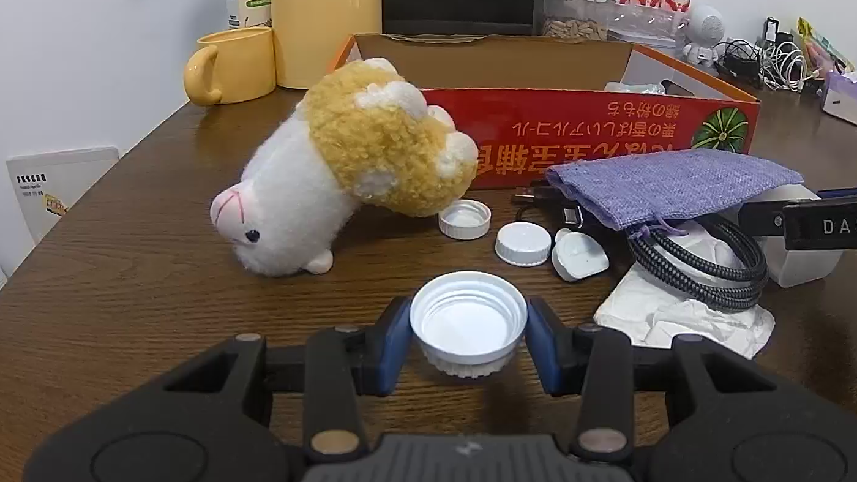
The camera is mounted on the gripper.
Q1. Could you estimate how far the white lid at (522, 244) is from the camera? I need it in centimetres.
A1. 23.6cm from the camera.

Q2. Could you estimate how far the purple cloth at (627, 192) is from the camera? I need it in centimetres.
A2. 22.9cm from the camera.

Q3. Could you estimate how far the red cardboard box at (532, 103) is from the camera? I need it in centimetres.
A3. 27.6cm from the camera.

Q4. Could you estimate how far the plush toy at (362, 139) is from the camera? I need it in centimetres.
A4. 18.6cm from the camera.

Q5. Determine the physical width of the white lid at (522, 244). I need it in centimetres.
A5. It measures about 2.8cm.

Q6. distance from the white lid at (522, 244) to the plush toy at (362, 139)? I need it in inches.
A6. I'd say 3.9in.

